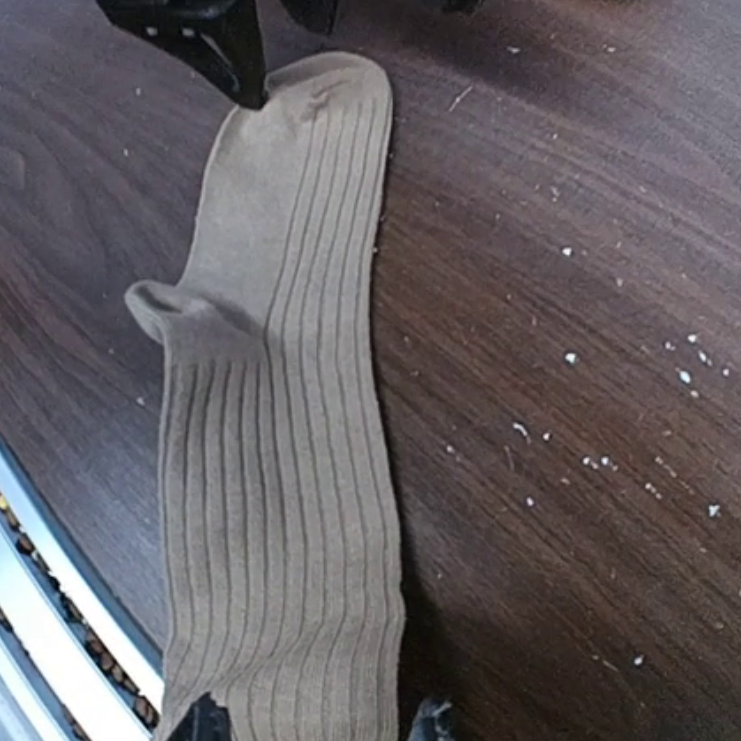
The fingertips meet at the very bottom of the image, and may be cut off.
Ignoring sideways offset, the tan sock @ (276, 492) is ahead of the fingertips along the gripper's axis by 4in.
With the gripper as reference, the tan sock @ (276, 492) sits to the left.
